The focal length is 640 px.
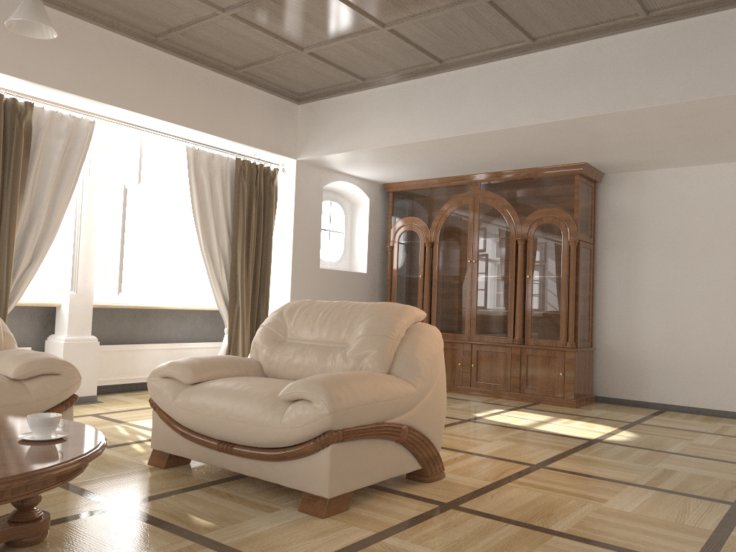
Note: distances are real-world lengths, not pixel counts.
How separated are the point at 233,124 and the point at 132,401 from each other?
2.55m

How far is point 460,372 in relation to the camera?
6.66 m

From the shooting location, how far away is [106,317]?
18.8 feet

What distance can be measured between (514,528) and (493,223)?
14.3 ft

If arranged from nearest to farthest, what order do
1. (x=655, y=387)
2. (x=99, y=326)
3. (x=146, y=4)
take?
1. (x=146, y=4)
2. (x=99, y=326)
3. (x=655, y=387)

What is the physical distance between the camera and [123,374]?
18.8 feet

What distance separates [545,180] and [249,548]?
4.94 m

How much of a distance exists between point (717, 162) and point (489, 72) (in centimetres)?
241

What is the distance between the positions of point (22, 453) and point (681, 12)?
175 inches

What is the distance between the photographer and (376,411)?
2.83m

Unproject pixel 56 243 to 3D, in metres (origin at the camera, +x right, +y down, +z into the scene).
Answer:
(-2.62, -0.27, 5.36)

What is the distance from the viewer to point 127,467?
3267 mm

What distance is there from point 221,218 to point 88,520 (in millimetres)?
3664

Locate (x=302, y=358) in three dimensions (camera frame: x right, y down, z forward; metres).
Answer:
(-0.35, 0.44, 3.39)

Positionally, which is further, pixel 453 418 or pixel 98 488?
pixel 453 418

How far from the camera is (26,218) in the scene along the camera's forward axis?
4488mm

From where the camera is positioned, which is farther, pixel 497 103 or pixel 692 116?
pixel 497 103

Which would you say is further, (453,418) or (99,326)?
(99,326)

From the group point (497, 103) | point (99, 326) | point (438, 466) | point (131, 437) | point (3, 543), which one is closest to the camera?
point (3, 543)

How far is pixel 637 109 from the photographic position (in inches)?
173

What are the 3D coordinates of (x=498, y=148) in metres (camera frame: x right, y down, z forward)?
(1.15, -1.12, 5.60)

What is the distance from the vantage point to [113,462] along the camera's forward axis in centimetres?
335

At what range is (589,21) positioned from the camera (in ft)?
14.5
